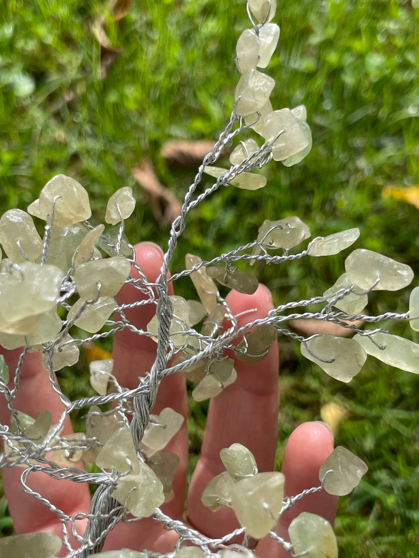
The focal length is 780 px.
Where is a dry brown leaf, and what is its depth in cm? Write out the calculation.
Location: (322, 327)
Endpoints: (289, 326), (360, 326)
Span in the image = 360 - 289 = 71 px
True span ≈ 5.0 cm
Depth = focal length * true span / span in the image = 780 * 5.0 / 71 = 54.9 cm
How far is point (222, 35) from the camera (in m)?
0.64
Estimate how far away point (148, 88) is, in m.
0.61
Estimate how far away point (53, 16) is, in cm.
64.1
